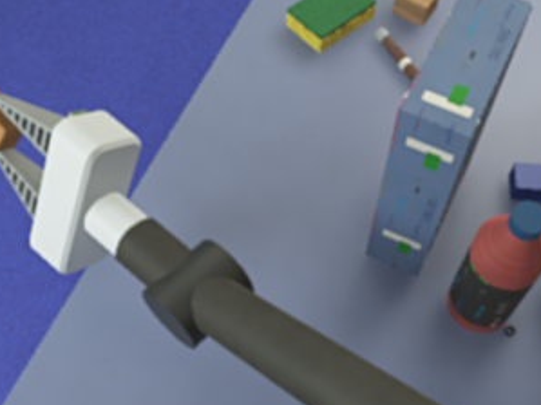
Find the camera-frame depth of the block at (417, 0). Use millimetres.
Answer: 864 mm
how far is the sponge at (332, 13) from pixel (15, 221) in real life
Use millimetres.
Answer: 897 mm
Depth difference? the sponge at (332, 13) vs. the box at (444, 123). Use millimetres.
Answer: 342 mm
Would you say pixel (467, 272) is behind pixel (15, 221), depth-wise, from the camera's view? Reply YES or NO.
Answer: NO
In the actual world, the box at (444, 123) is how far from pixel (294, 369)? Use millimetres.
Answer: 212 mm
